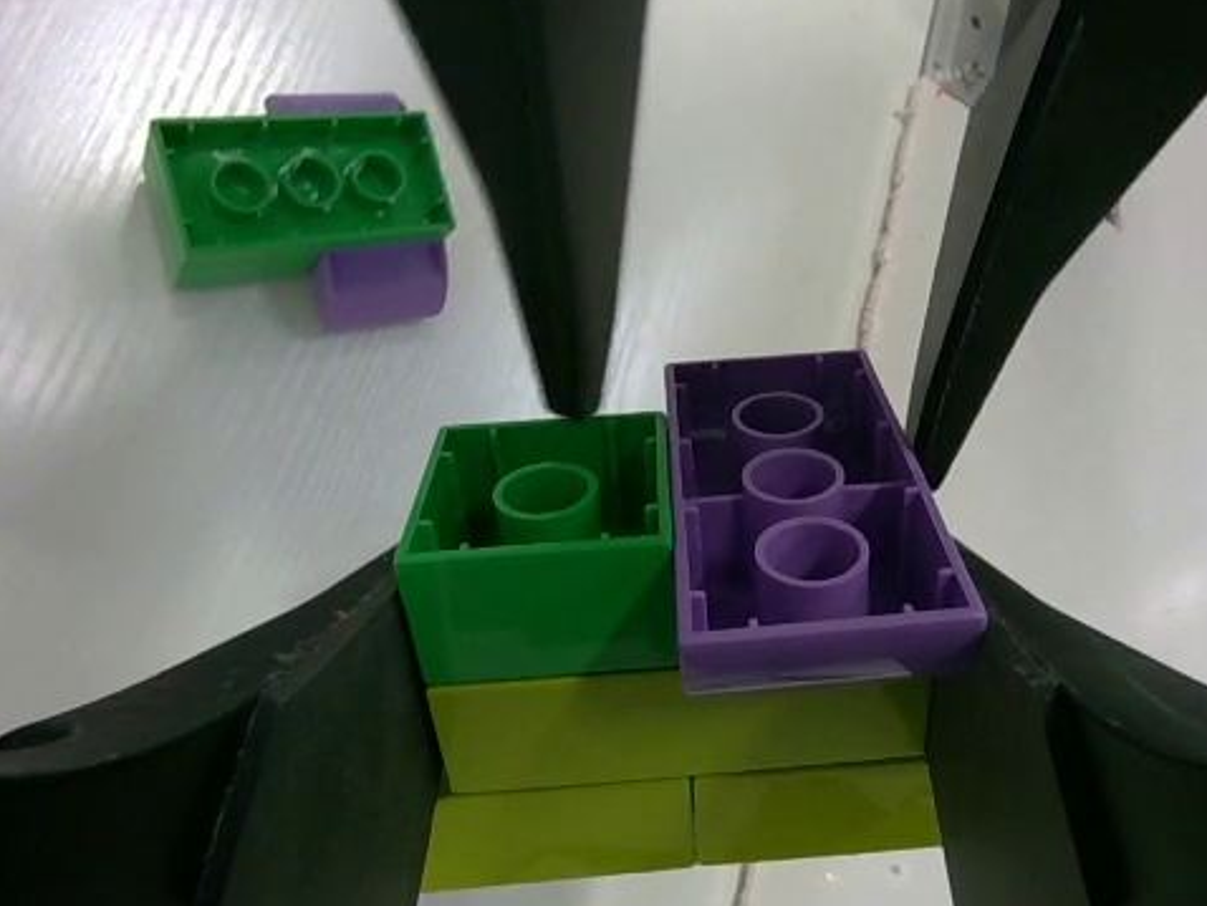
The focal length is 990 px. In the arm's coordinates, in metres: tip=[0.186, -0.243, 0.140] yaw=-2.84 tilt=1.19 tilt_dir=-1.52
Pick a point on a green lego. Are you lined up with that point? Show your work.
Green lego: at (258, 195)
Spot straight below the gripper: (687, 553)
Offset right in the image ≈ -0.055 m
Offset up in the image ≈ 0.092 m
Image right, in the arm's axes = (cos(yaw), sin(yaw)) = (cos(-2.84), sin(-2.84)) = (-0.955, -0.297)
Image up, in the arm's axes = (-sin(yaw), cos(yaw)) = (0.297, -0.955)
Move = offset right · image right + offset up · image up = -0.055 · (-0.955, -0.297) + 0.092 · (0.297, -0.955) = (0.080, -0.072) m
New position = tip + move = (0.186, -0.243) + (0.080, -0.072) = (0.266, -0.315) m
Length of the move = √(0.080² + (-0.072)²) = 0.108 m
Lined up (within 0.02 m)? 0.108 ≥ 0.02, so no
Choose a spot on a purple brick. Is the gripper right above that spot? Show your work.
Purple brick: at (819, 566)
Spot straight below the gripper: (687, 553)
Offset right in the image ≈ 0.000 m
Offset up in the image ≈ -0.006 m
Image right, in the arm's axes = (cos(yaw), sin(yaw)) = (cos(-2.84), sin(-2.84)) = (-0.955, -0.297)
Image up, in the arm's axes = (-sin(yaw), cos(yaw)) = (0.297, -0.955)
Move = offset right · image right + offset up · image up = 0.000 · (-0.955, -0.297) + (-0.006) · (0.297, -0.955) = (-0.002, 0.006) m
New position = tip + move = (0.186, -0.243) + (-0.002, 0.006) = (0.184, -0.237) m
Length of the move = √((-0.002)² + 0.006²) = 0.006 m
Lined up (within 0.02 m)? 0.006 < 0.02, so yes
